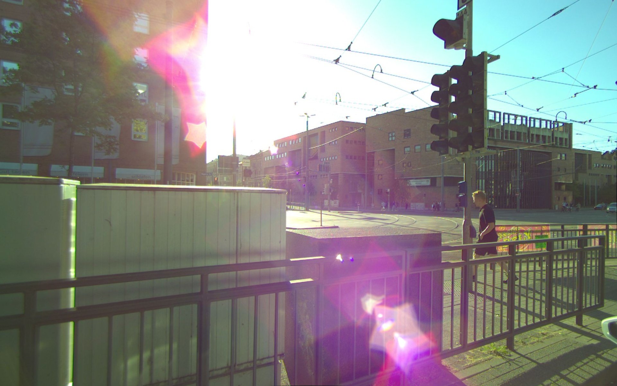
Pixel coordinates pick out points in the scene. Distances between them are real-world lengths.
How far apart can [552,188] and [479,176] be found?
2442 centimetres

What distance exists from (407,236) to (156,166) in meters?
21.3

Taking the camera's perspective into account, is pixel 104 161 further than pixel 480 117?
Yes

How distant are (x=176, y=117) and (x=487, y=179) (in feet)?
200

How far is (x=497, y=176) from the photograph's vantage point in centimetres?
6498

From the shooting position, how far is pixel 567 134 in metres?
76.9

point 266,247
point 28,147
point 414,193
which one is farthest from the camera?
point 414,193

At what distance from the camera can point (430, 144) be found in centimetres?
529

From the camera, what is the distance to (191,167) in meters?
27.1

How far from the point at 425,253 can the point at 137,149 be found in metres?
24.0

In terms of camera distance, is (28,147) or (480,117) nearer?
(480,117)

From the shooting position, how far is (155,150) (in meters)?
21.6

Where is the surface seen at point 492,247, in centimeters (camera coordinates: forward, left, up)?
(593, -341, -94)

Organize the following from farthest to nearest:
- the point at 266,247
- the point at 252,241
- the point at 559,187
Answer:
the point at 559,187
the point at 252,241
the point at 266,247

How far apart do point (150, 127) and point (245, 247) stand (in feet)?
66.7

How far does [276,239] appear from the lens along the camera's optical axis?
39.9 feet

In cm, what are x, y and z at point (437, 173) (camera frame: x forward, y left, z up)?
(6316, -2522, 409)

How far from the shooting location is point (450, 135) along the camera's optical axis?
5240mm

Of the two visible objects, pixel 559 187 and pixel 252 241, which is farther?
pixel 559 187

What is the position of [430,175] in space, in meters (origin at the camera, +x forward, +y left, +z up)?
(66.41, -25.14, 4.09)

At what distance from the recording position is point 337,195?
77.9 meters

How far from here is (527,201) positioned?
6644cm

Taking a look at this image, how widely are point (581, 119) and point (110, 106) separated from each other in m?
22.2
